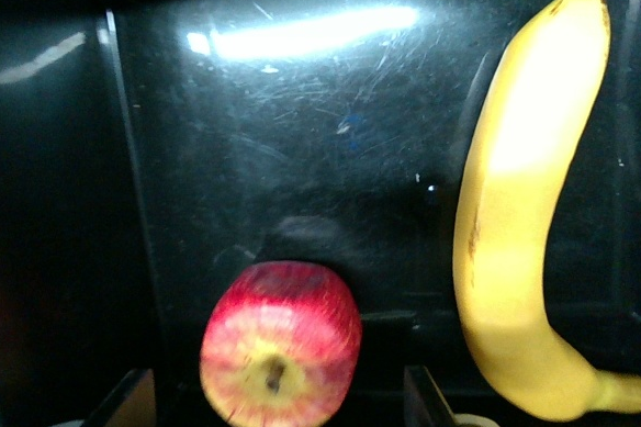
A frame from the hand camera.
**How far ahead of the fingertips, along the approach axis, is the glossy black plastic box seen at (x=53, y=168)? Answer in a sentence.**
Moving straight along its axis, the tool tip reaches the level of the glossy black plastic box seen at (x=53, y=168) after 0.3 inches.

**Before grasping the glossy black plastic box seen at (x=53, y=168), what lateral and vertical alignment move is needed? Answer in a sentence.**
Lining up the fingers on the glossy black plastic box seen at (x=53, y=168) means moving them 3.5 inches left and 3.2 inches up.

